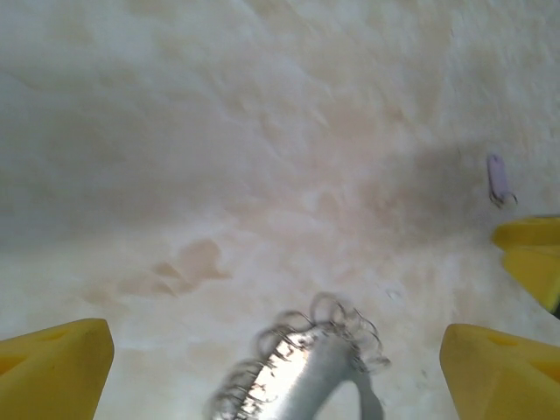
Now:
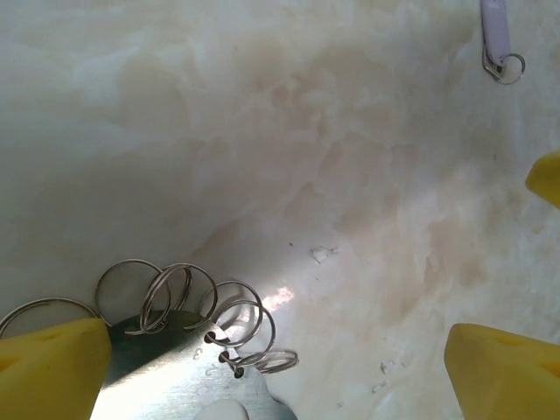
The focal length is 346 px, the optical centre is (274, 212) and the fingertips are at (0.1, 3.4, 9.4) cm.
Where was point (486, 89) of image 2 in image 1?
[492, 212]
